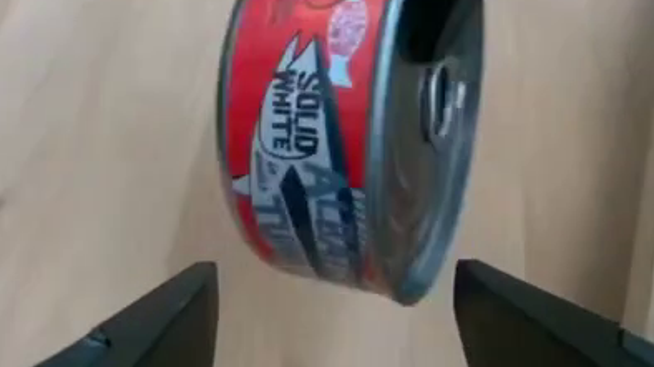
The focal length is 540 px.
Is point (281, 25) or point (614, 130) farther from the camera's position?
point (614, 130)

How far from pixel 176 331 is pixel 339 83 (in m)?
0.048

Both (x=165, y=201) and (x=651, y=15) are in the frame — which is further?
(x=651, y=15)

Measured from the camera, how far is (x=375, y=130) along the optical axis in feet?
0.303

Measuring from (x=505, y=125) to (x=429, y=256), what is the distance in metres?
0.163

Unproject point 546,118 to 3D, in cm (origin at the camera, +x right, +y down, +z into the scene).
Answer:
(10.7, -3.2, 27.2)

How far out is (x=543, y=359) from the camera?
0.255 ft

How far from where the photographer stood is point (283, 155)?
9.8cm

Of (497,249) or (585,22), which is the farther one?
(585,22)

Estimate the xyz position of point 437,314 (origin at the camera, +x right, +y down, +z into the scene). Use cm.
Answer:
(4.3, 5.2, 21.4)

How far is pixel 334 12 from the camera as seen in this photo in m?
0.095

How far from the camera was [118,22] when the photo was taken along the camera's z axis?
238 millimetres

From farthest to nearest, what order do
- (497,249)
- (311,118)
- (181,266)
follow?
(497,249)
(181,266)
(311,118)

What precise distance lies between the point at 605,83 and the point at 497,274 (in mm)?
235

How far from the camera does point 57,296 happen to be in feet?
0.595

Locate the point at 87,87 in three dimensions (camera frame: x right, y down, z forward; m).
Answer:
(-0.101, -0.041, 0.220)

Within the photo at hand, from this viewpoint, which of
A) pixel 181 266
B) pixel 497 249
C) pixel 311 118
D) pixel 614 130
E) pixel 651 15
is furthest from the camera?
pixel 651 15

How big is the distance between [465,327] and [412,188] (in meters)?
0.029

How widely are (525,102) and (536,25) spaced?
54 mm

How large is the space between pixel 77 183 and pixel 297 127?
139 mm

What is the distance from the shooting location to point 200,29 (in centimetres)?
24.7

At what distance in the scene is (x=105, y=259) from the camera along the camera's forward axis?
0.626ft

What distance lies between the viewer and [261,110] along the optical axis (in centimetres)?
9.8
